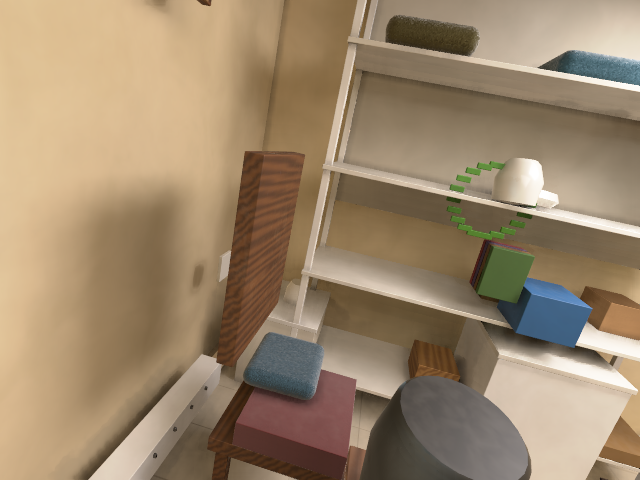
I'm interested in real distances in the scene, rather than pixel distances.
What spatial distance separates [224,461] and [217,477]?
88 millimetres

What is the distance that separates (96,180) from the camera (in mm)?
1101

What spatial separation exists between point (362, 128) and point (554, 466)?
221.2 cm

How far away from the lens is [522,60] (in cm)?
199.1

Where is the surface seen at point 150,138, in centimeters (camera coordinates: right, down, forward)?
(-64.2, -38.5, 130.4)

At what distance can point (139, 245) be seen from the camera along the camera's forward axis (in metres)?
1.394

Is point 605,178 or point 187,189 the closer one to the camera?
point 187,189

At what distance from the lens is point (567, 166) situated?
2081 mm

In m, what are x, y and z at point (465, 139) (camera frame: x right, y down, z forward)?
(0.906, -0.626, 2.144)

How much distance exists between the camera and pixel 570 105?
194.1 centimetres

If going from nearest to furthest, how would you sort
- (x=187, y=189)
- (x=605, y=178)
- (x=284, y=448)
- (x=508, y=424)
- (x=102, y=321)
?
1. (x=508, y=424)
2. (x=284, y=448)
3. (x=102, y=321)
4. (x=187, y=189)
5. (x=605, y=178)

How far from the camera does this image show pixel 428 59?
163.5cm

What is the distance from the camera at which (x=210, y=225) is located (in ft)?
6.524

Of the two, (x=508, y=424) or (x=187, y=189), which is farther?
(x=187, y=189)

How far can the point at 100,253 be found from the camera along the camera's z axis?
1194 millimetres

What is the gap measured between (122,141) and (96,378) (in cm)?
90.6

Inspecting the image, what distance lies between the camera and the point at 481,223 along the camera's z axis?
7.373 ft

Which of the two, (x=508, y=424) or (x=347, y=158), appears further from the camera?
(x=347, y=158)

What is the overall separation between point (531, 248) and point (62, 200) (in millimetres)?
2593

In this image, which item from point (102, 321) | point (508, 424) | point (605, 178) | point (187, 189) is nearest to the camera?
point (508, 424)

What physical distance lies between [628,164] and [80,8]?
2692 millimetres

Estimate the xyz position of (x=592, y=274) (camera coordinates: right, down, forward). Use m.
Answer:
(1.847, 0.234, 2.334)

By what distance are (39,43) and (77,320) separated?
830mm
